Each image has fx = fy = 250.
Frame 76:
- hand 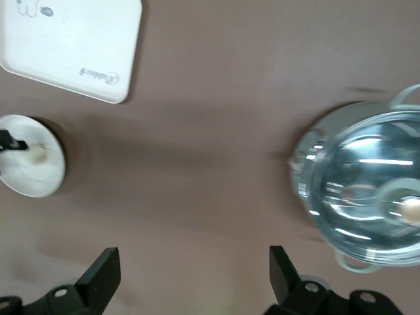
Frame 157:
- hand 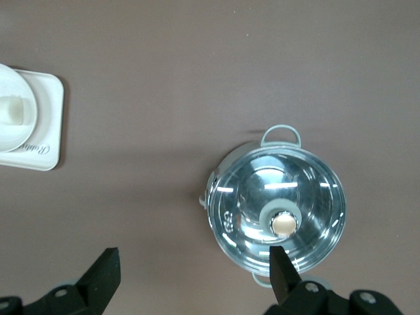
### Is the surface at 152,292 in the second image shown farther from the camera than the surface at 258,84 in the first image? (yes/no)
Yes.

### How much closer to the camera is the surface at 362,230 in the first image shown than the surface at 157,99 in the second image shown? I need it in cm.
13.1

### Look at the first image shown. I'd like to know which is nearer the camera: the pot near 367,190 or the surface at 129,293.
pot near 367,190

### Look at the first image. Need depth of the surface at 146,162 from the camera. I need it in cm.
56.1

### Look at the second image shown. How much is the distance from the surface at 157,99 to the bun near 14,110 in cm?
33.0

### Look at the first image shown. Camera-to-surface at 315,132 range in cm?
41.9

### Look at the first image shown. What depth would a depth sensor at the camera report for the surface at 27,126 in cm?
57.4

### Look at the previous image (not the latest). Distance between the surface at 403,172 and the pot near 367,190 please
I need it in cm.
6.5

